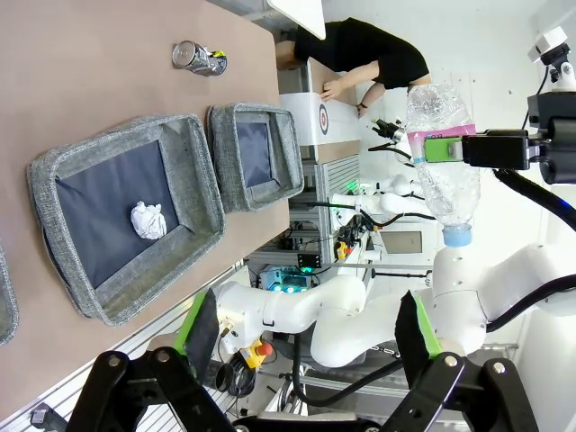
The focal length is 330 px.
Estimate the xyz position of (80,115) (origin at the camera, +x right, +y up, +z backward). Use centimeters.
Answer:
(-31.7, 16.7, -41.9)

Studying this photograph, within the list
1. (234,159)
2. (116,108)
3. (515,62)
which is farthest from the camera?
(515,62)

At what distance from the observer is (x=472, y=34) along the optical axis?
180.9 centimetres

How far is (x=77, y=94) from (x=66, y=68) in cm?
4.9

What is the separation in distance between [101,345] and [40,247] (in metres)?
0.183

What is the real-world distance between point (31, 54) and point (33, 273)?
1.031 ft

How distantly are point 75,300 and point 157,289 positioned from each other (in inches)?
5.55

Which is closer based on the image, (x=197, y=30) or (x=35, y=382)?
(x=35, y=382)

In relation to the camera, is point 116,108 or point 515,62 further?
point 515,62

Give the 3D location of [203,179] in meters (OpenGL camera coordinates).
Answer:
(-0.152, 0.082, -0.598)

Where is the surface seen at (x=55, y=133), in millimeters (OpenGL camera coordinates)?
(-336, 131, -382)

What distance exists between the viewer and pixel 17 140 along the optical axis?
325 millimetres

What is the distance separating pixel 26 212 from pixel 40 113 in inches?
5.72

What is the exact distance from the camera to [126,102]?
499mm

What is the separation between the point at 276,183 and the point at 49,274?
651 mm

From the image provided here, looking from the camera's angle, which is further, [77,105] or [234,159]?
[234,159]

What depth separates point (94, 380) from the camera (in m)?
0.085

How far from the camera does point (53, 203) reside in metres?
0.313

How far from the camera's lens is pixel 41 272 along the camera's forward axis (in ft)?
1.146

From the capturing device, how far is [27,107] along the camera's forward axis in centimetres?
33.5

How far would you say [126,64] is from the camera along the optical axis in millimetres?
488

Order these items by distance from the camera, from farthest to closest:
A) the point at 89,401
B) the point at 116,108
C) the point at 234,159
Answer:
the point at 234,159 → the point at 116,108 → the point at 89,401

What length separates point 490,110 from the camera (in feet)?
6.309
